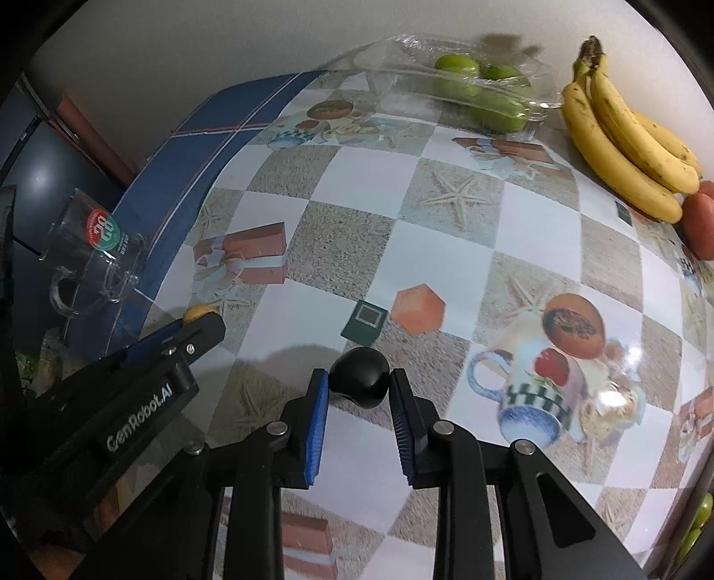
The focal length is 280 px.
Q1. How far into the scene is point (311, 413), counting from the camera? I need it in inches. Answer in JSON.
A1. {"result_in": 3.4}

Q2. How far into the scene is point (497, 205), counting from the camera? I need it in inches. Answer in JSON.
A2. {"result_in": 6.4}

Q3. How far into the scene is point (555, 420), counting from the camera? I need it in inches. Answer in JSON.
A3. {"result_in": 4.6}

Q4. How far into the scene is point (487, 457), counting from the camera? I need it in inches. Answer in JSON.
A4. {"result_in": 2.7}

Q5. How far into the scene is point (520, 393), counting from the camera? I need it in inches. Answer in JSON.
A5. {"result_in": 5.0}

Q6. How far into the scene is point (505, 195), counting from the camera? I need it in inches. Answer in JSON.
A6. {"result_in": 6.4}

